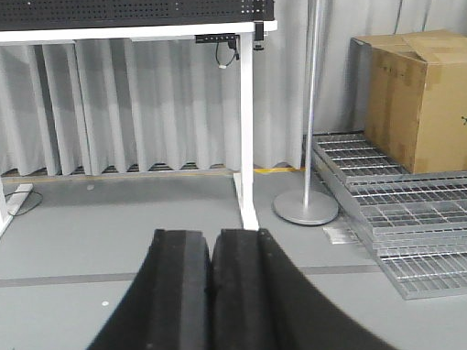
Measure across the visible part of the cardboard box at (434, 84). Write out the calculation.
Actual size ~ 56.9 cm
Opposite edges: (434, 34), (434, 171)
Size in pixels = 171 - 34 = 137 px
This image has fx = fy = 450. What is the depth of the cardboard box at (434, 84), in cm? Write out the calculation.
Depth = focal length * actual size / size in pixels = 450 * 56.9 / 137 = 186.9 cm
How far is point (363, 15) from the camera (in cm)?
226.0
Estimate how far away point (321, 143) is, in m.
2.197
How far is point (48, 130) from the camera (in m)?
2.252
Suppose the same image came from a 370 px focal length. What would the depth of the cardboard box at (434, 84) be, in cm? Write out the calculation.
Depth = focal length * actual size / size in pixels = 370 * 56.9 / 137 = 153.7 cm
